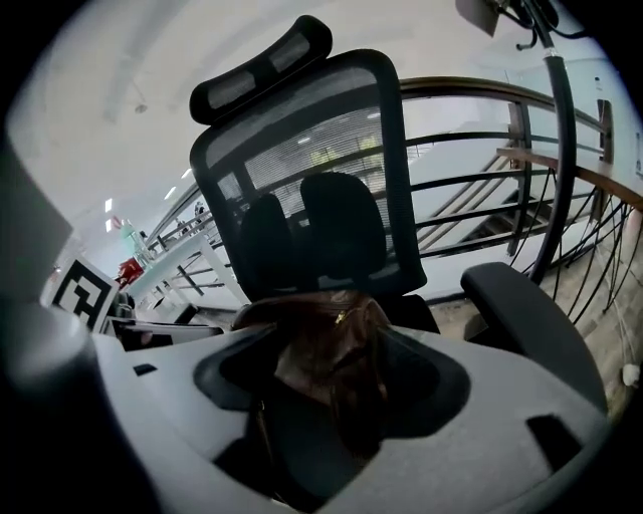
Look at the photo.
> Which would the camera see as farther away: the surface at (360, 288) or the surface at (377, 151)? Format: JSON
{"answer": "surface at (360, 288)"}
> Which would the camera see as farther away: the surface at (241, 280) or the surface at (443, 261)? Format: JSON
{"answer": "surface at (443, 261)"}
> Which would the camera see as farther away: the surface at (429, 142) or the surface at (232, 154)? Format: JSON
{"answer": "surface at (429, 142)"}
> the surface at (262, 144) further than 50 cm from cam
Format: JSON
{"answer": false}
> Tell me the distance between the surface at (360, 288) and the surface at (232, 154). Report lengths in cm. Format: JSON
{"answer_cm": 42.8}
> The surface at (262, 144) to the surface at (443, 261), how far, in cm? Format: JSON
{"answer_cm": 108.2}
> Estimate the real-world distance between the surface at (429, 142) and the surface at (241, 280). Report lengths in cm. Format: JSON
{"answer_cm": 78.8}
